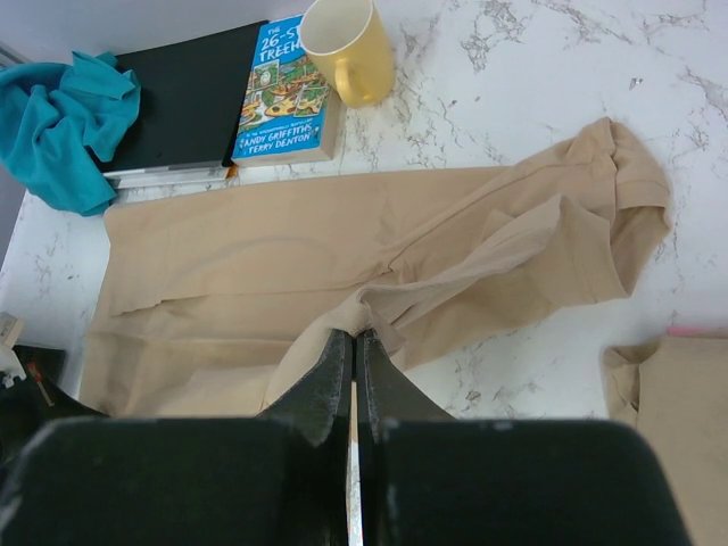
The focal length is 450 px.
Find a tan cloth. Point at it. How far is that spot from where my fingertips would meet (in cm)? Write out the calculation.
Where the fingertips would meet: pixel (356, 336), depth ≈ 14.9 cm
Tan cloth: pixel (229, 255), depth ≈ 52.6 cm
Ahead = object depth − fingertip depth = 52.6 − 14.9 = 37.7 cm
Right of the fingertips ≈ -15.5 cm
Down from the fingertips ≈ -4.3 cm
Straight-line distance = √(ahead² + right² + down²) = √(37.7² + (-15.5)² + (-4.3)²) = 41.0 cm
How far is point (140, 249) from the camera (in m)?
0.58
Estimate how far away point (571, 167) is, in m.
0.39
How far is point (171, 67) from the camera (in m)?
0.65
